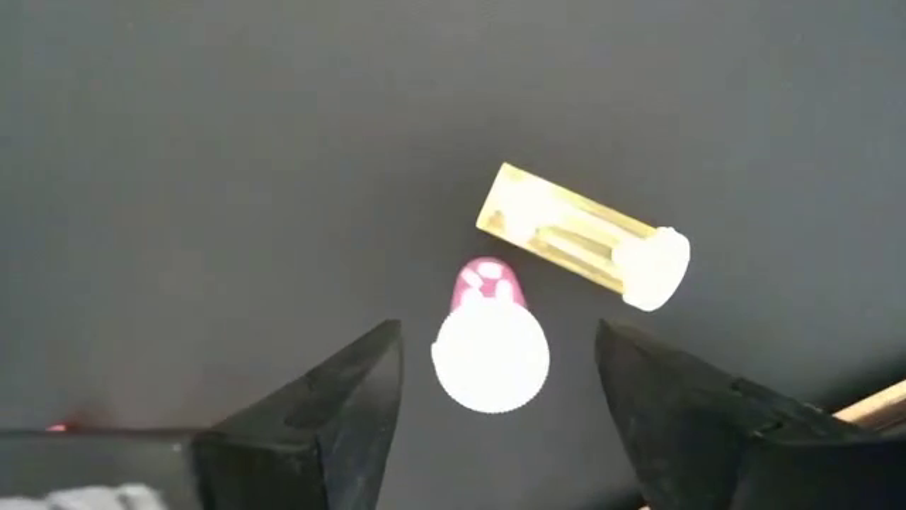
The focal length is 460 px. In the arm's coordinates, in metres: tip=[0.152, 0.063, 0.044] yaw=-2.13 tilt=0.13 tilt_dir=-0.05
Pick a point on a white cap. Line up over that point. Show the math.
White cap: pixel (489, 349)
Where the gripper would land: (499, 334)
Offset right in the image: about -0.002 m
Offset up in the image: about -0.004 m
Image right, in the arm's axes = (cos(yaw), sin(yaw)) = (cos(-2.13), sin(-2.13)) = (-0.531, -0.848)
Image up, in the arm's axes = (-sin(yaw), cos(yaw)) = (0.848, -0.531)
Move = offset right * image right + offset up * image up = -0.002 * (-0.531, -0.848) + (-0.004) * (0.848, -0.531) = (-0.002, 0.004) m
Goal = tip + move = (0.152, 0.063) + (-0.002, 0.004) = (0.150, 0.067) m
Length of the move = sqrt((-0.002)^2 + 0.004^2) = 0.004 m
Lined up before the move (within 0.02 m)? 0.004 < 0.02, so yes
